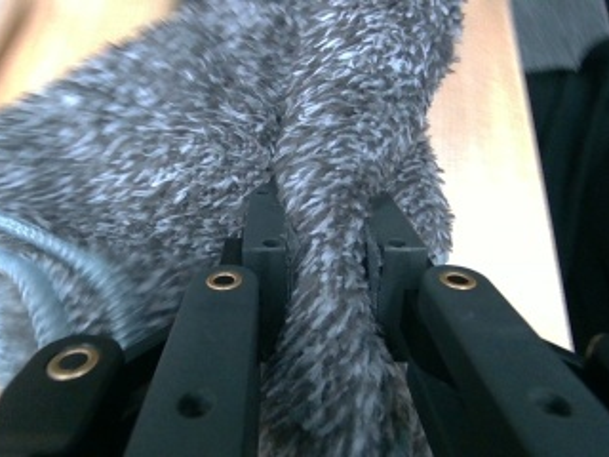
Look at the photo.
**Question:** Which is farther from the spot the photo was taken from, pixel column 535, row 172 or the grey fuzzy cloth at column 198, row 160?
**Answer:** pixel column 535, row 172

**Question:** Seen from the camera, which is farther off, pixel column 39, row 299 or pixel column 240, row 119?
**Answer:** pixel column 240, row 119

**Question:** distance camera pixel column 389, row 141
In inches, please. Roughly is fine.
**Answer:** 4

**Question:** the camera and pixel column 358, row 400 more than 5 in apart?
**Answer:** no

